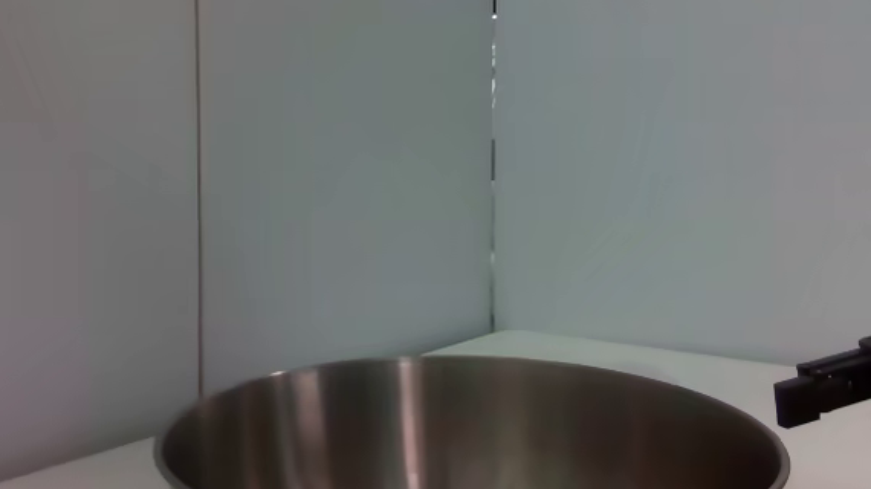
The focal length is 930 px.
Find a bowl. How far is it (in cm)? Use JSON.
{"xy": [474, 463], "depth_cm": 42.7}
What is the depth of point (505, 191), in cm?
96.3
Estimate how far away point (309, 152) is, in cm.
75.0
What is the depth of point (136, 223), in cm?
62.2
